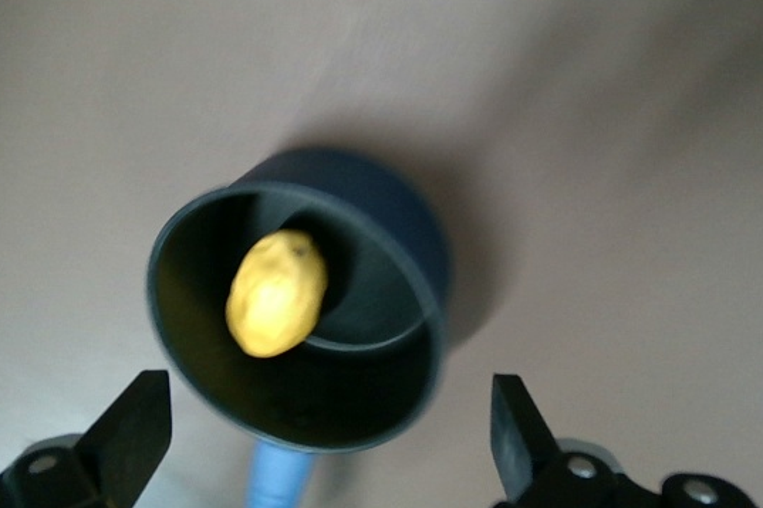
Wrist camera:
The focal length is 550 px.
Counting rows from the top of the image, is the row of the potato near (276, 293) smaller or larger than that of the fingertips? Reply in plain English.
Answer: The row number is smaller for the potato near (276, 293).
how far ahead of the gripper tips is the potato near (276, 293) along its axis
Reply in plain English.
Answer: Still 158 mm.
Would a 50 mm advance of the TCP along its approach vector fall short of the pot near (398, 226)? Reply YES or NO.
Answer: YES.
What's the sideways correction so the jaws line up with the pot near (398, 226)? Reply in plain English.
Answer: It comes to 25 mm right.
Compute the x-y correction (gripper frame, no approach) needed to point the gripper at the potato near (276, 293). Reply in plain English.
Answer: You'd move 44 mm left and 22 mm down.
